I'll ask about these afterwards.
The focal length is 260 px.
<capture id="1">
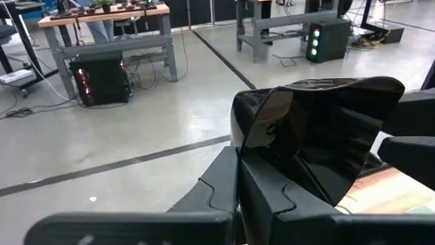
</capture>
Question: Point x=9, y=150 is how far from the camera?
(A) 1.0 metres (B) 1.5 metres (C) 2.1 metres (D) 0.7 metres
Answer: C

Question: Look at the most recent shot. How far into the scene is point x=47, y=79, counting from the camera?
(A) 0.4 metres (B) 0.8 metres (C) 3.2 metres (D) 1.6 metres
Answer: C

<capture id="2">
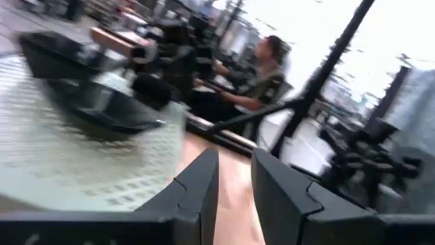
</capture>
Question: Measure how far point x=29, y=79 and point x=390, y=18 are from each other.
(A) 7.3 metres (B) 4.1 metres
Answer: B

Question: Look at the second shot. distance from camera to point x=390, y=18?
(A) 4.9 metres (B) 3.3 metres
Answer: B

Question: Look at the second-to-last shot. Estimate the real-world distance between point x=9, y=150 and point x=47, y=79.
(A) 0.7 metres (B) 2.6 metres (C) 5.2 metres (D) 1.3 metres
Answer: D

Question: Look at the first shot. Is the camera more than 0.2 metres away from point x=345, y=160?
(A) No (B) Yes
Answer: A

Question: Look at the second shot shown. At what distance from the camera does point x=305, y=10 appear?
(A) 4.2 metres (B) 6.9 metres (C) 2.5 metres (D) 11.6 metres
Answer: A

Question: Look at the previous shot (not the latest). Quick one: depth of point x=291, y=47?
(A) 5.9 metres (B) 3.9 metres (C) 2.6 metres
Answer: B

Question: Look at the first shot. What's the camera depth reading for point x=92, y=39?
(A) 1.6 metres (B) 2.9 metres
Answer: B

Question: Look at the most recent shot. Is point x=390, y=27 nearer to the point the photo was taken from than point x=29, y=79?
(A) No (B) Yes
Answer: A

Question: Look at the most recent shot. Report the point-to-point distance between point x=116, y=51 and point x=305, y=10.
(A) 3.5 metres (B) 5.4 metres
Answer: A

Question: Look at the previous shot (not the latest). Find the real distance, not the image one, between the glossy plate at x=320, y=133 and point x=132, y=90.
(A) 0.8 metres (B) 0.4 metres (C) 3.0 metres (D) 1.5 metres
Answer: C

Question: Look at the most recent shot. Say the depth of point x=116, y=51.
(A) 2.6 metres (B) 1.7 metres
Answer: B

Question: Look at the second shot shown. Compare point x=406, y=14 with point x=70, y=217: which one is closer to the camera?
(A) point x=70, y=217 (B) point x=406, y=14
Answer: A

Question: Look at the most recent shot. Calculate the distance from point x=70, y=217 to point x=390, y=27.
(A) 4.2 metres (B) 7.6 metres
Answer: A

